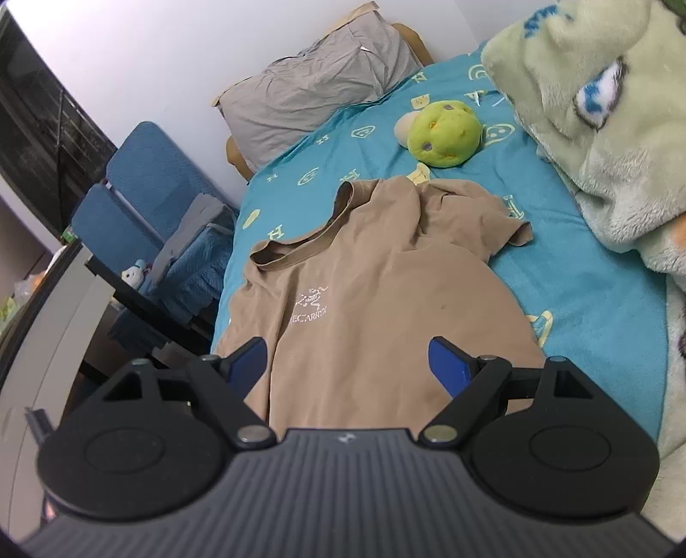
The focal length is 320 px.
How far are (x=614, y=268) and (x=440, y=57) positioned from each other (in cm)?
114.2

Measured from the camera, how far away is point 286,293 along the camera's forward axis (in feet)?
1.54

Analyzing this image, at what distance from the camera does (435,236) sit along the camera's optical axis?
0.37 m

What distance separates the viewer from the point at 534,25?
21.5 centimetres

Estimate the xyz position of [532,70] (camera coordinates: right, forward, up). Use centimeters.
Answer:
(18.5, 23.5, 19.7)

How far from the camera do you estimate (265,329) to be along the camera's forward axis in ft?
1.50

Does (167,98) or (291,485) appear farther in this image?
(167,98)

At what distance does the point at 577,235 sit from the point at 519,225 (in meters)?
0.07

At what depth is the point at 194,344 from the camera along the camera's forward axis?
93.1 centimetres

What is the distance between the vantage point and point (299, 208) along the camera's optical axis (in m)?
0.68

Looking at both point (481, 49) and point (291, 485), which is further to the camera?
point (481, 49)

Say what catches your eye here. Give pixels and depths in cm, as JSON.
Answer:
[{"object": "large pale green plush", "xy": [600, 107], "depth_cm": 16.7}, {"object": "green round plush toy", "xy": [444, 133], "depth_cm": 45.6}, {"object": "grey pillow", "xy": [317, 82], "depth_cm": 88.4}, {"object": "tan T-shirt", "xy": [365, 279], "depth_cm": 38.9}, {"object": "turquoise bedspread", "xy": [579, 283], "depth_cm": 25.3}]

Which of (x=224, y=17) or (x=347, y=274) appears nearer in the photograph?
(x=347, y=274)

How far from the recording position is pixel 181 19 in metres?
0.82

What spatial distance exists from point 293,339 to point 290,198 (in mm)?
444

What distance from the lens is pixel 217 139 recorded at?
1.17 m

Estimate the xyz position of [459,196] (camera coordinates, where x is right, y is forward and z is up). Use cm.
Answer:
(14.3, 38.9, 9.0)

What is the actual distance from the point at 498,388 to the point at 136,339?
1.51 m
